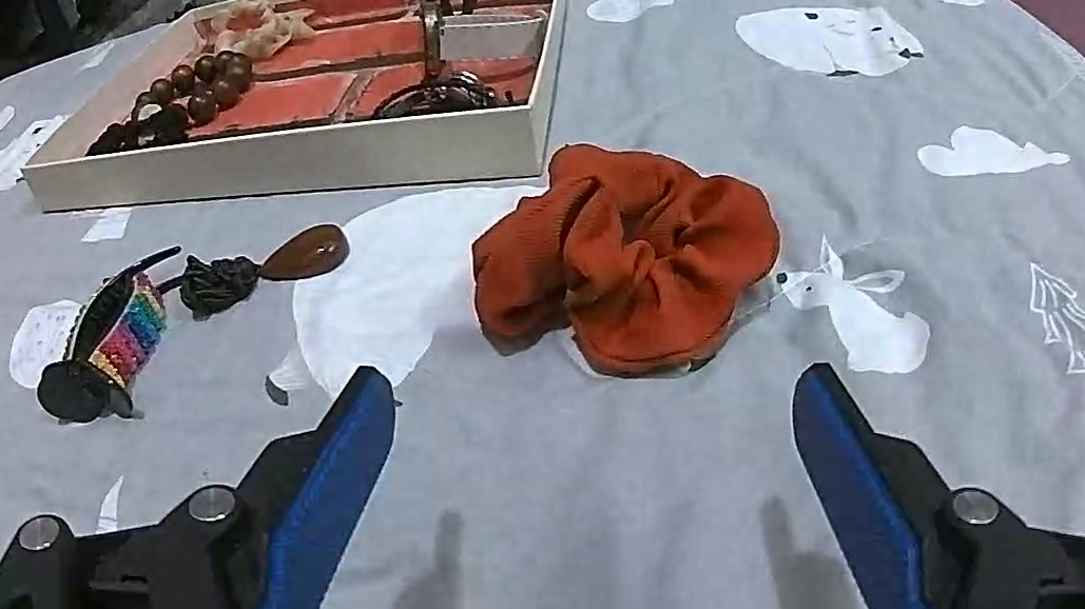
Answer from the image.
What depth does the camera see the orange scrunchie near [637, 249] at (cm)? 19.4
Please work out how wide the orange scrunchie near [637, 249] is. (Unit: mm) 77
